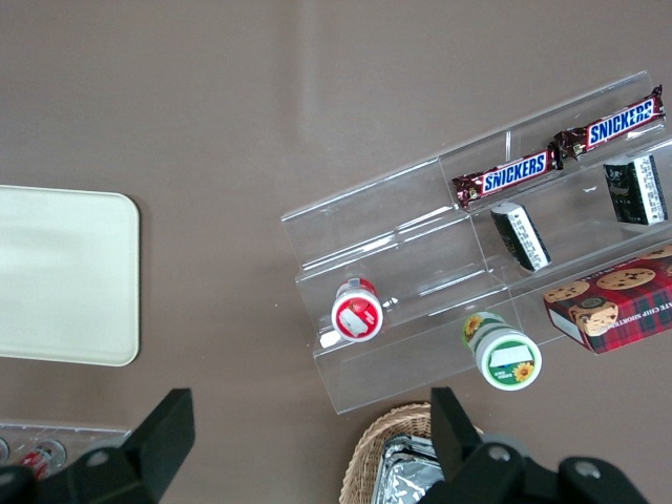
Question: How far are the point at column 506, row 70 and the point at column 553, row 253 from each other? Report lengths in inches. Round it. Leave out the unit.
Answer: 10

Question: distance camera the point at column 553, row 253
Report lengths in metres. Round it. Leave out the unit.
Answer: 0.56

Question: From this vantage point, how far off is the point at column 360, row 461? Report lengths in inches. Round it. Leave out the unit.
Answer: 23

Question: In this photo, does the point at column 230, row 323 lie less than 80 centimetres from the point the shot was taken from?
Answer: yes

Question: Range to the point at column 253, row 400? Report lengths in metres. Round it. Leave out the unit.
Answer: 0.62

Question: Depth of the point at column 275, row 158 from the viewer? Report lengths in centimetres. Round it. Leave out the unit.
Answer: 57

